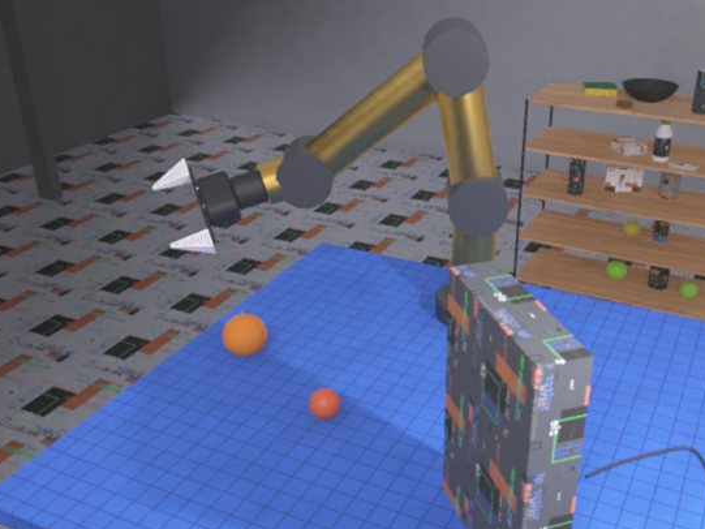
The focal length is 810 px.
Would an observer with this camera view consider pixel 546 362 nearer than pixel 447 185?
Yes

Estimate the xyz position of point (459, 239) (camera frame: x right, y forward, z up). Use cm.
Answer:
(15.6, 117.7, 3.7)

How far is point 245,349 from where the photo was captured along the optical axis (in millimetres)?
1142

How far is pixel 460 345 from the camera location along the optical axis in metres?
0.786

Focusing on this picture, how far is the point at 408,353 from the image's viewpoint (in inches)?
45.75

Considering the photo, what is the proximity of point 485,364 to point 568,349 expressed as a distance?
0.102 m

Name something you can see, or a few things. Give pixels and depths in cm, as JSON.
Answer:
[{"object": "box", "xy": [512, 426], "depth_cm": 68.8}, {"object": "ball", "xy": [325, 404], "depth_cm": 100.6}]

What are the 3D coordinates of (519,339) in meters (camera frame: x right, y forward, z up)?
(0.138, 0.662, -0.062)

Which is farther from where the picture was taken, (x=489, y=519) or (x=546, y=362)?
(x=489, y=519)

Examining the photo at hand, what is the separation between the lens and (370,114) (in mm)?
1132

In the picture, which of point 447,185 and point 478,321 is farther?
point 447,185

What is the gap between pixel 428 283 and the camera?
4.449 feet

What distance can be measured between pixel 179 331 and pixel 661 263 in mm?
1664

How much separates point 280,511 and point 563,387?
0.387 metres

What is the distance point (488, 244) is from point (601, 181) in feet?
5.819

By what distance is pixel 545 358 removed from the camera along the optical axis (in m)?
0.634

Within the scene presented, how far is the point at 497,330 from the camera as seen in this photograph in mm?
692

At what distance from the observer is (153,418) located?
3.426ft
